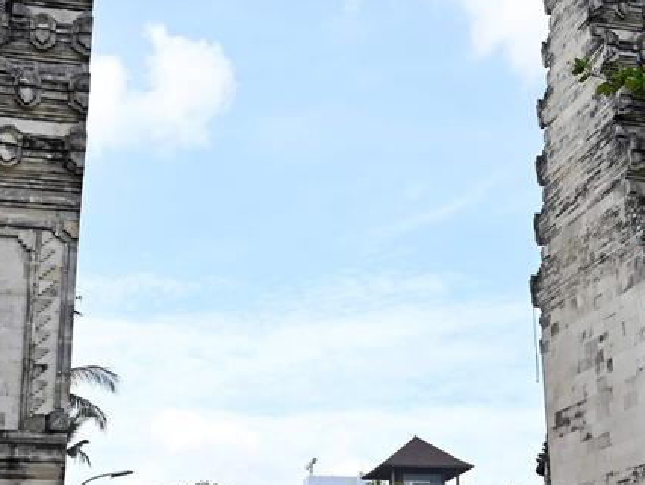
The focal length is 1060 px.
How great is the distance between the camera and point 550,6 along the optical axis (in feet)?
61.6

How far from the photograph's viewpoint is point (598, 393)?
15887mm

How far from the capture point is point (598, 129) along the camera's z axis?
54.2 feet

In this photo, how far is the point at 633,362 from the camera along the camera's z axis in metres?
15.1

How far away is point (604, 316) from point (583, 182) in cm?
220

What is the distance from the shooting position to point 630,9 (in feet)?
56.9

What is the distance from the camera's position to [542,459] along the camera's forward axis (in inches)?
709

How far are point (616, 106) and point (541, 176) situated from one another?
8.09 ft

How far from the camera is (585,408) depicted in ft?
53.2

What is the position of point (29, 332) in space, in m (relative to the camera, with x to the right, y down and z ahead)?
(-3.60, 1.11, 12.76)

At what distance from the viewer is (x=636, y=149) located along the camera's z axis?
15.7 metres

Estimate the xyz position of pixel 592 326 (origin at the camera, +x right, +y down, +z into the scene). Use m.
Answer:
(3.98, 1.27, 16.20)

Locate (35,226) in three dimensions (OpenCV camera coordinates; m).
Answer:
(-3.64, -0.20, 13.25)

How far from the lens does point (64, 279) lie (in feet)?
42.9
